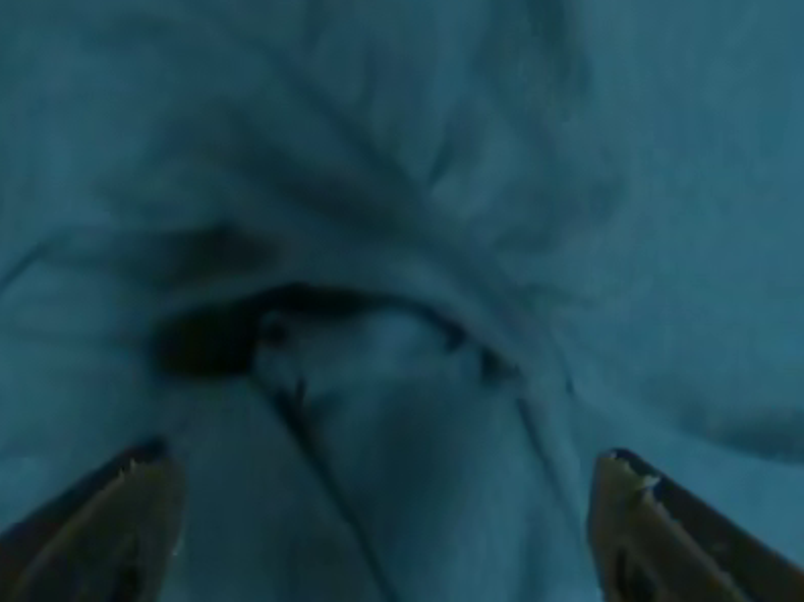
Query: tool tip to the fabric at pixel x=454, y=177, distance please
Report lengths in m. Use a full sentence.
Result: The gap between the jaw tips and the fabric at pixel x=454, y=177 is about 0.125 m.
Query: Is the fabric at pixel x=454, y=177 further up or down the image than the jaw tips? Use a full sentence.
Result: The fabric at pixel x=454, y=177 is further up in the image.
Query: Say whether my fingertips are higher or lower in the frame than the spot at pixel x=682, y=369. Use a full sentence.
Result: In the frame, the fingertips appear lower than the spot at pixel x=682, y=369.
